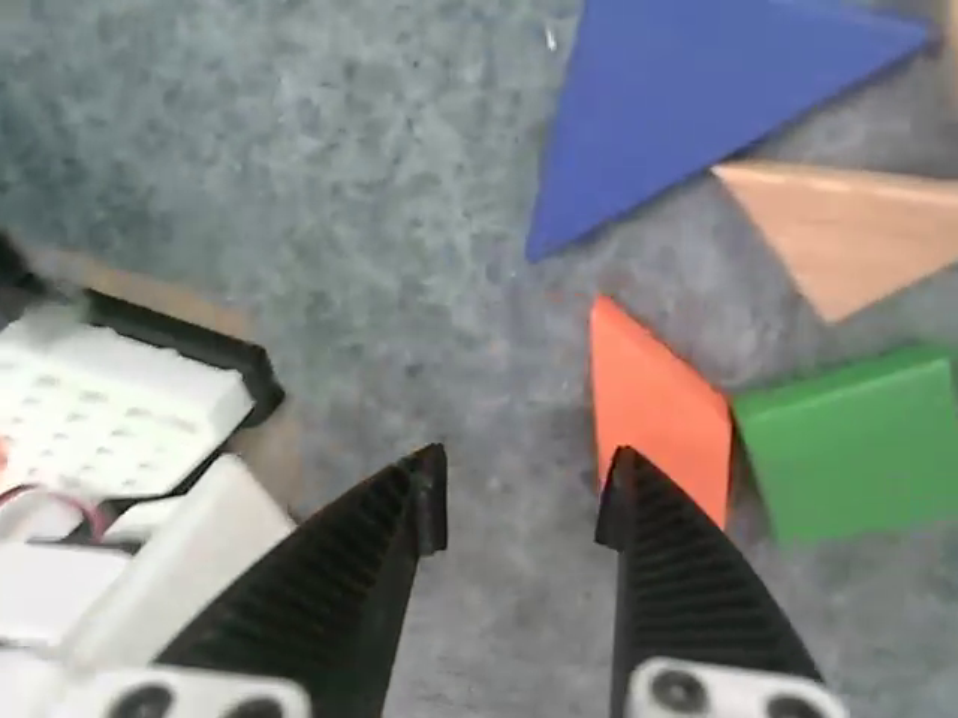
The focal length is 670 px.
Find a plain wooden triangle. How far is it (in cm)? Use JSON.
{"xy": [838, 231], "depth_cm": 10.4}
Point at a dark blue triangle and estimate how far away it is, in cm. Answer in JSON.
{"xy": [705, 89], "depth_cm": 9.6}
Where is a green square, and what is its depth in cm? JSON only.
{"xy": [847, 440], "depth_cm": 12.3}
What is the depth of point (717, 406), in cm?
12.6
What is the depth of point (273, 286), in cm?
13.9
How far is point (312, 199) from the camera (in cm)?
12.8
